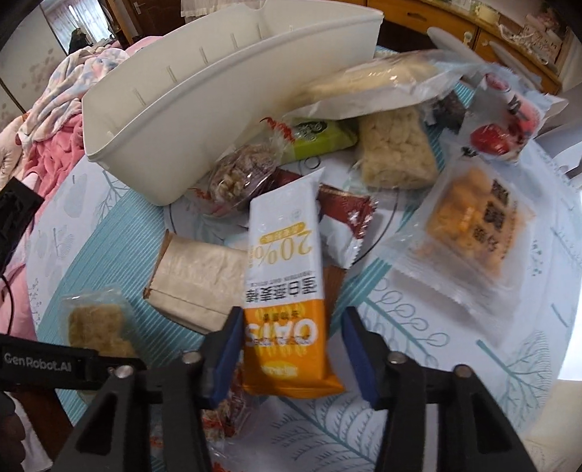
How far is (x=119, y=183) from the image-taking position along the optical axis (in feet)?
0.693

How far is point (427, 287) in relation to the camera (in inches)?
5.37

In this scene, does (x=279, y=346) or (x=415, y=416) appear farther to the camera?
(x=279, y=346)

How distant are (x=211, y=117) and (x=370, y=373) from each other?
17.4 centimetres

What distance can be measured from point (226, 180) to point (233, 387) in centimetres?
12.6

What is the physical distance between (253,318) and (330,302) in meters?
0.048

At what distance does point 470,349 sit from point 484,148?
6.36 inches

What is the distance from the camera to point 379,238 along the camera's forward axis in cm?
15.3

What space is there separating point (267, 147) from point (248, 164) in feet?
0.068

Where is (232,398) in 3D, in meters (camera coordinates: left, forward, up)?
(0.031, 0.100, -0.084)

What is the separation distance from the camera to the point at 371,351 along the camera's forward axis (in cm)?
7.8

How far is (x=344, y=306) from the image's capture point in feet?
0.456

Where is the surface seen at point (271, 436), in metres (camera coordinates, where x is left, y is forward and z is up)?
(0.013, 0.110, -0.126)

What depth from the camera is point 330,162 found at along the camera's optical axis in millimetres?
182

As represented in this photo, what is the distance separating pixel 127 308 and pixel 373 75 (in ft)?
0.793

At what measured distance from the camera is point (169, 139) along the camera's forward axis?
134 mm

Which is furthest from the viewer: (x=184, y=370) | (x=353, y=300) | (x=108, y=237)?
(x=108, y=237)

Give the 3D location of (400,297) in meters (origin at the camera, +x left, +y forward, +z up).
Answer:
(-0.070, 0.137, -0.038)

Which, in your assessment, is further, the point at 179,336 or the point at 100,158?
the point at 179,336

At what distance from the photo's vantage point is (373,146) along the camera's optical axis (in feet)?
0.489

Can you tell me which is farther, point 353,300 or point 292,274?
point 353,300

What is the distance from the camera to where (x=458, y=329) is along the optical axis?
12.2 cm

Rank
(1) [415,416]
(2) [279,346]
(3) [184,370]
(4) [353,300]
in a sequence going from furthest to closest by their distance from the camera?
1. (4) [353,300]
2. (2) [279,346]
3. (3) [184,370]
4. (1) [415,416]
